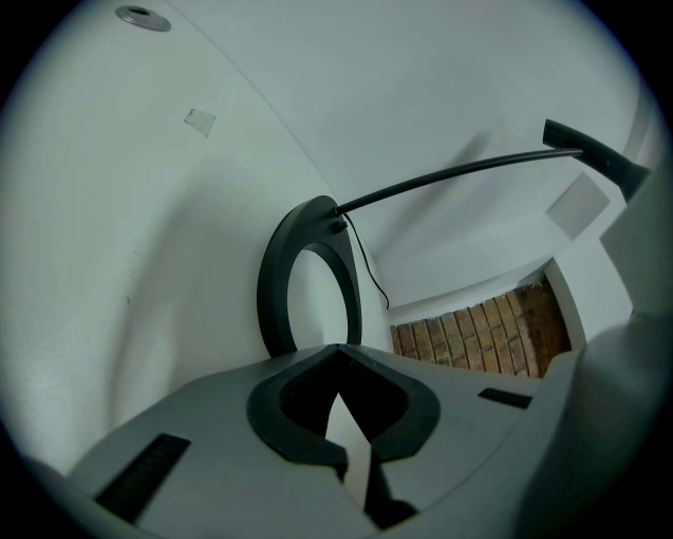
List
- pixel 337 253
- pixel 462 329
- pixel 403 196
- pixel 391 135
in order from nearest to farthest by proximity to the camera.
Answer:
pixel 337 253
pixel 391 135
pixel 403 196
pixel 462 329

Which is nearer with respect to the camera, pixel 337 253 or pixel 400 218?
pixel 337 253

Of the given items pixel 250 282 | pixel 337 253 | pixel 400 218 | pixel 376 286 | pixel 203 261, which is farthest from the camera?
pixel 376 286

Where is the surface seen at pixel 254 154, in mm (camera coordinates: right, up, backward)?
(-66, 92, -102)

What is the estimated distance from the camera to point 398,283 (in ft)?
1.47

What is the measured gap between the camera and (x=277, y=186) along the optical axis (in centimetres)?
12.2

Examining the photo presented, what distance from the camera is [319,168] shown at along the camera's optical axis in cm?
23.3

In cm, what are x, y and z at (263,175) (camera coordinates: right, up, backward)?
(-5.7, 7.4, -10.8)

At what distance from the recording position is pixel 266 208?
10.3 cm

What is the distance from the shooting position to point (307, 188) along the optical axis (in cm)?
17.9

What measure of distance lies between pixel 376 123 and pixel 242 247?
0.24m

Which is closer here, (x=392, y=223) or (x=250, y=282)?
(x=250, y=282)

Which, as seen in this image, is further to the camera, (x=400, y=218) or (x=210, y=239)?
(x=400, y=218)

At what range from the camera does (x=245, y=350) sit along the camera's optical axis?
0.06 m

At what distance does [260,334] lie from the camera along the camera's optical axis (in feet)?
0.24

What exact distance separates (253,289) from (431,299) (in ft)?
1.51

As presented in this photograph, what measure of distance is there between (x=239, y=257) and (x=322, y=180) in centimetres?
22.4

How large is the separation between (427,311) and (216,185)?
60.4cm

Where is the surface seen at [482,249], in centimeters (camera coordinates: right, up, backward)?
(42.7, 5.6, -36.9)

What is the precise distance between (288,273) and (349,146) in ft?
0.74

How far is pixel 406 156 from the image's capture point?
218 mm

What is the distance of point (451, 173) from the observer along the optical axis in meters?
0.12

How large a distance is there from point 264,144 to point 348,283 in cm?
16.7
